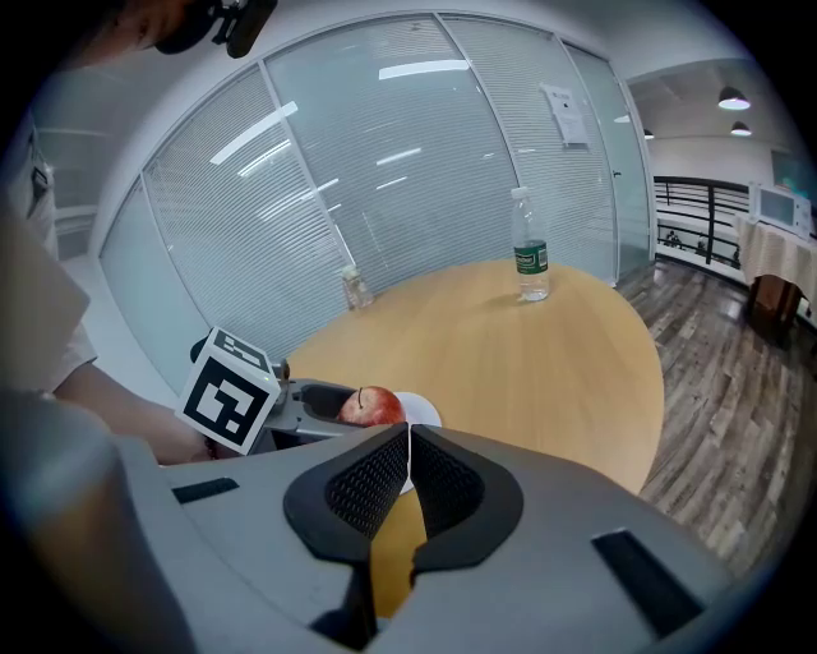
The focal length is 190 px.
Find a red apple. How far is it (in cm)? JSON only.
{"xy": [373, 405], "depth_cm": 19.9}
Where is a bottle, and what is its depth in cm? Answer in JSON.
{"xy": [529, 225], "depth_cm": 29.8}
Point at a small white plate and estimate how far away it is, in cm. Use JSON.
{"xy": [421, 411], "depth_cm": 24.5}
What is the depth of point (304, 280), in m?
0.950
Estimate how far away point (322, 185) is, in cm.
77.7
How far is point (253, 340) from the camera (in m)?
1.025
